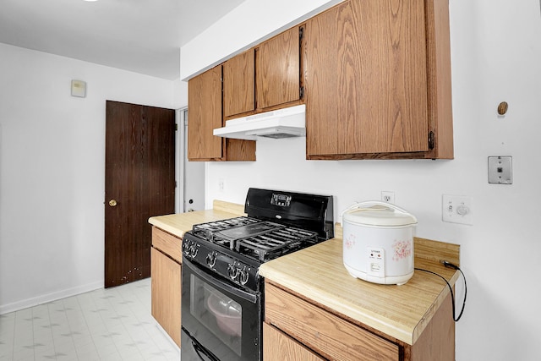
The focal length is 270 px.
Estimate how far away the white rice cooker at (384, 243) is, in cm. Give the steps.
Edge pixels: (379, 201), (379, 284)
Real size ~ 29.1 cm
Size in the image = 284 - 201 = 83 px
Depth = focal length * real size / size in the image = 270 * 29.1 / 83 = 94.7 cm
